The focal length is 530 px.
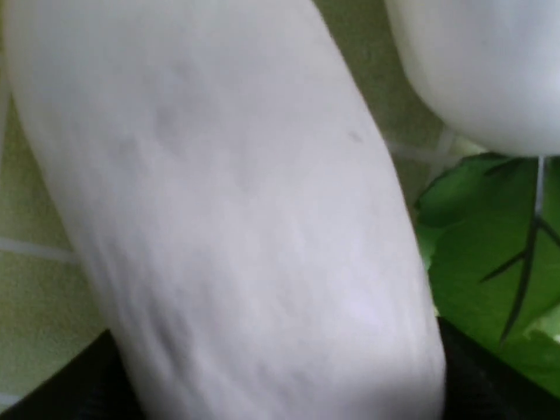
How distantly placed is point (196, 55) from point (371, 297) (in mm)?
41

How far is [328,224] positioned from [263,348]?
0.063 feet

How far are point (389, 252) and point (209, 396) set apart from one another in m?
0.033

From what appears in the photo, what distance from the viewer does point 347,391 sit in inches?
2.86

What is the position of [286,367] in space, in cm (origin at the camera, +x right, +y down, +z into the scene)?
(0.1, 2.1, 7.1)

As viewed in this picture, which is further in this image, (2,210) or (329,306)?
(2,210)

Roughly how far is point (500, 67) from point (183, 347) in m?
0.062

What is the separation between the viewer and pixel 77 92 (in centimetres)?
7.2

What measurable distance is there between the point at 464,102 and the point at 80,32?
6.1cm

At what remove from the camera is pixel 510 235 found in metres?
0.100

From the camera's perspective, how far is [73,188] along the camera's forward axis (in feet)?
0.243

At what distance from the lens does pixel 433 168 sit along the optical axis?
0.383 ft

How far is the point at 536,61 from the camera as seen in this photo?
3.12 inches

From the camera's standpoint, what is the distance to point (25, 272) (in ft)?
0.373

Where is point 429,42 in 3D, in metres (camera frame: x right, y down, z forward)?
(0.024, -0.027, 0.087)

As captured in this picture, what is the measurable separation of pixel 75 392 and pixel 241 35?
6.1 cm

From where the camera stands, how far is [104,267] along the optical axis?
0.074m

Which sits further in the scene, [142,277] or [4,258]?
[4,258]

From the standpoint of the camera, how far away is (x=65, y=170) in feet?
0.244

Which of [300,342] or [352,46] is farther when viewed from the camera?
[352,46]

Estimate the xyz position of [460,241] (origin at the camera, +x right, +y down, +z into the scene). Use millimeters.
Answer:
(35, 6, 104)
